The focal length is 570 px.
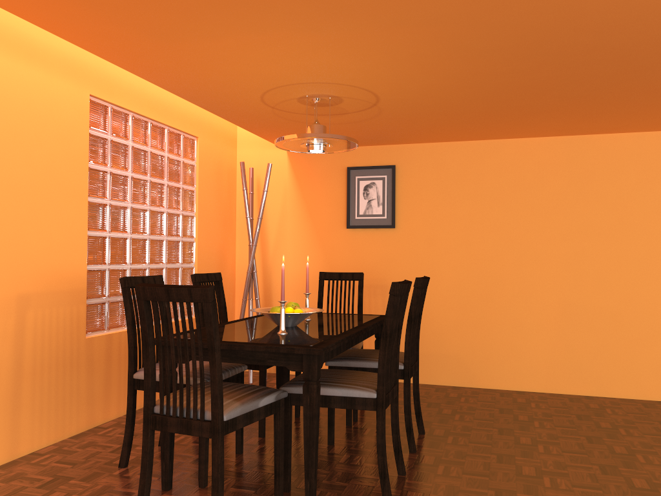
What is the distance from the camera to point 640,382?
3.66 metres

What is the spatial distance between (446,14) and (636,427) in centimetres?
241

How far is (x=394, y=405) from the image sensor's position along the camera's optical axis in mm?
2346

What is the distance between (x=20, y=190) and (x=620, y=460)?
114 inches

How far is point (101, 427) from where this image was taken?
9.71 feet

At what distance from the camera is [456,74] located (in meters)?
2.57

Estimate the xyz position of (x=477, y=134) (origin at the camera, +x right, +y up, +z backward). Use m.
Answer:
(0.97, 0.75, -3.80)

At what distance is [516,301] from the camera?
3.89 m

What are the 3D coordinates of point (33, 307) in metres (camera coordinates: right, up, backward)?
(-1.34, -0.27, -2.58)

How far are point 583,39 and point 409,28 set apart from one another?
67 centimetres

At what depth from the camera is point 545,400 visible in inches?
143

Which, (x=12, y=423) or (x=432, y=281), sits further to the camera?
(x=432, y=281)

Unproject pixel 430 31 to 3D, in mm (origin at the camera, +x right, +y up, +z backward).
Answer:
(363, 788, -2083)

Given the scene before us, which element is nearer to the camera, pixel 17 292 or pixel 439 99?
pixel 17 292

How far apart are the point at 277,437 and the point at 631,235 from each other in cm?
278

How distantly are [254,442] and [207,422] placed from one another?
1050 mm

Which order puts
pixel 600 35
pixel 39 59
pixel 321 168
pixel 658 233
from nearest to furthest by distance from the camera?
1. pixel 600 35
2. pixel 39 59
3. pixel 658 233
4. pixel 321 168

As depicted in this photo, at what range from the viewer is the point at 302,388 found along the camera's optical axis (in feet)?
7.06

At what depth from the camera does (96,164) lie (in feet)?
9.82

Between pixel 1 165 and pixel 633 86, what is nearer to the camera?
pixel 1 165

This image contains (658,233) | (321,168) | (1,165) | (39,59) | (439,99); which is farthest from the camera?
(321,168)

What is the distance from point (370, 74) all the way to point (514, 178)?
174 cm

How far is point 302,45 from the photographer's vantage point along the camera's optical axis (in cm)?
223
